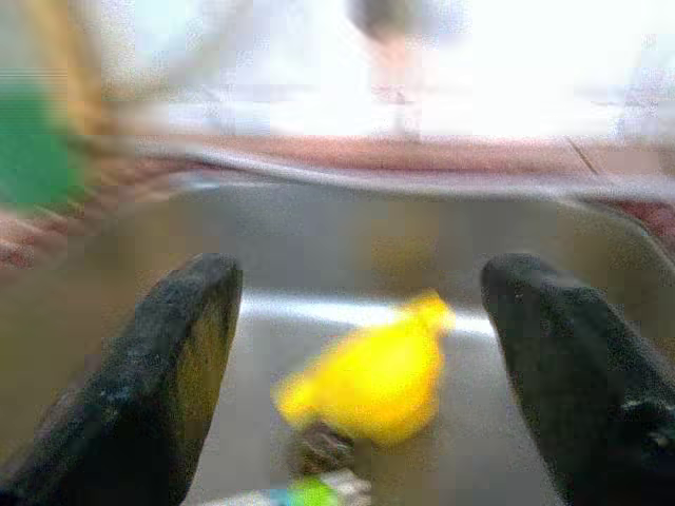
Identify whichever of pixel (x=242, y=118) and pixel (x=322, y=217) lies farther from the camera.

pixel (x=242, y=118)

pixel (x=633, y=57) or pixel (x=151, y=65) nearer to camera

pixel (x=633, y=57)

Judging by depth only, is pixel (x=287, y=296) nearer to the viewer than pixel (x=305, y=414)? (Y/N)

N

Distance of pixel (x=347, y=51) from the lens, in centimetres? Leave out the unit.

38

